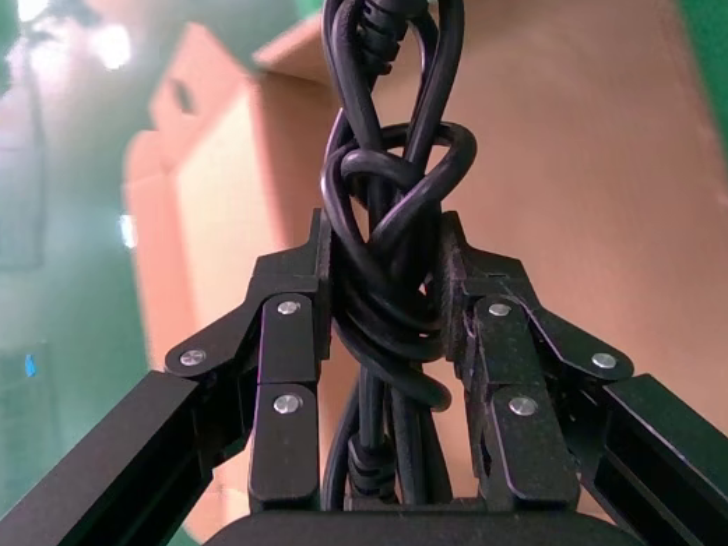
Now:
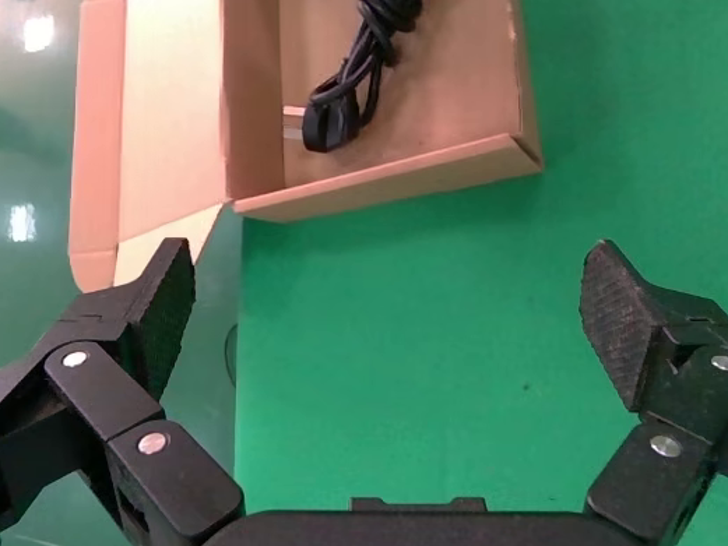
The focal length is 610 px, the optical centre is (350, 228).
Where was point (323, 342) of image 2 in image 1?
out of view
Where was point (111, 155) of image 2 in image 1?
hidden
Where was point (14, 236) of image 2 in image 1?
hidden
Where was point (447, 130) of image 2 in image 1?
hidden
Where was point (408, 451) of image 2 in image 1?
out of view
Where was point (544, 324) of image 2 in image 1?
out of view
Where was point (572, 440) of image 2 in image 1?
out of view
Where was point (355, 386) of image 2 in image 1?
out of view
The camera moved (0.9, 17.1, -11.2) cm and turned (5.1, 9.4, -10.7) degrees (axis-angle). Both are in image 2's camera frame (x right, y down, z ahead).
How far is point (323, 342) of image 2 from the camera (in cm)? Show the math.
Same point in image 1: out of view, so can't triangulate
Depth ≈ 37.6 cm
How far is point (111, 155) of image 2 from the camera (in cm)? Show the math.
Same point in image 1: hidden, so can't triangulate
Depth ≈ 50.1 cm
